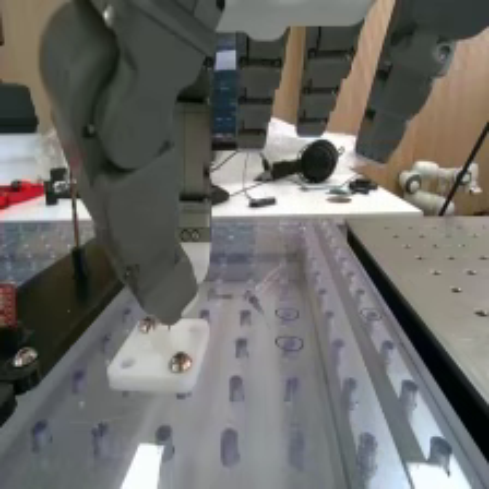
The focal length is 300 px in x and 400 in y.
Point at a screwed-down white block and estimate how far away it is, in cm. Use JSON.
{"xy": [140, 374], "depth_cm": 12.7}
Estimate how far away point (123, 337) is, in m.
0.16
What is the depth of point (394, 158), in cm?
230.7
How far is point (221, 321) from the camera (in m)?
0.17
